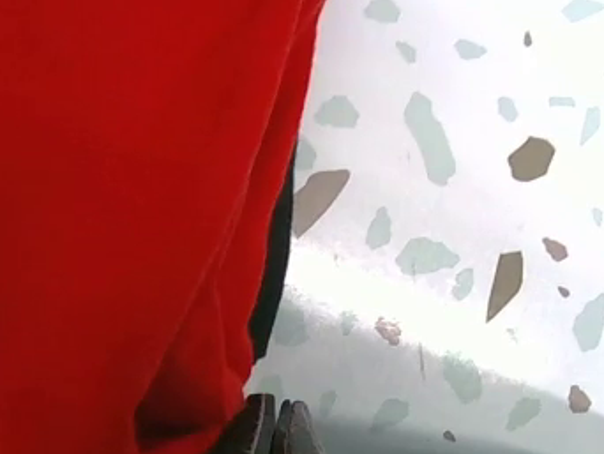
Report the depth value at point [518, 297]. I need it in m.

Roughly 0.241 m.

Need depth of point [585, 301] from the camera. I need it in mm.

247 mm or so.

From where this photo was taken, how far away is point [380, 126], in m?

Estimated at 0.234 m.

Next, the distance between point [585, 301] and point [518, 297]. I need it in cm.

approx 2.7 cm

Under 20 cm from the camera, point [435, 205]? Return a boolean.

false

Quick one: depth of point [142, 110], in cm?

The depth is 13.4 cm.

